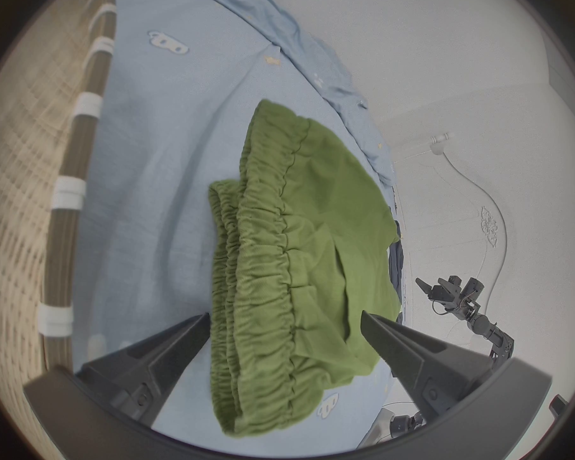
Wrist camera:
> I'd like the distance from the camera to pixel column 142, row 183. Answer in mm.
68
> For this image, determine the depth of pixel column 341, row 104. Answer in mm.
385
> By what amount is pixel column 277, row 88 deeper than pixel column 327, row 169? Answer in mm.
80
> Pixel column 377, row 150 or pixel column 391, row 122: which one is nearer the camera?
pixel column 377, row 150
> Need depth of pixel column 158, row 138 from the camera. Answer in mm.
77
